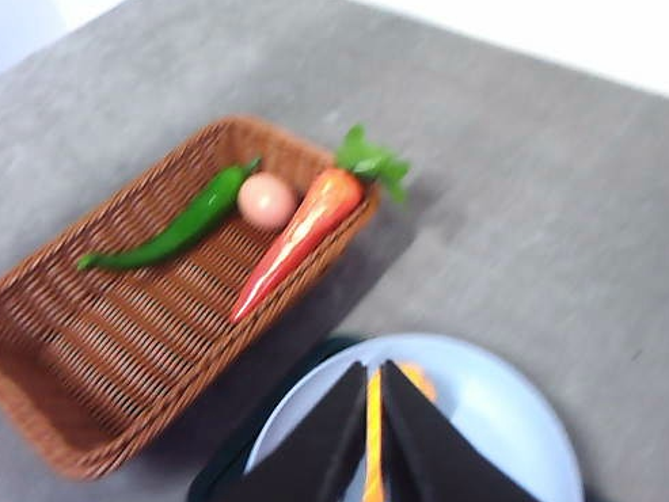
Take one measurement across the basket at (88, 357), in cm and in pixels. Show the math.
Real size: about 29.2 cm
Edges: (10, 417), (313, 145)
Size in the image = sqrt((313 - 10)^2 + (417 - 145)^2) = 407 px
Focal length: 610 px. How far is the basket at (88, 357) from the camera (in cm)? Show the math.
Distance = focal length * real size / size in the image = 610 * 29.2 / 407 = 43.8 cm
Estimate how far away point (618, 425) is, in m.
0.402
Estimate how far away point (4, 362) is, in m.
0.430
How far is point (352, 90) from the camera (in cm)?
68.0
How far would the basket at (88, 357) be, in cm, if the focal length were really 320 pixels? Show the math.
Distance = focal length * real size / size in the image = 320 * 29.2 / 407 = 23.0 cm
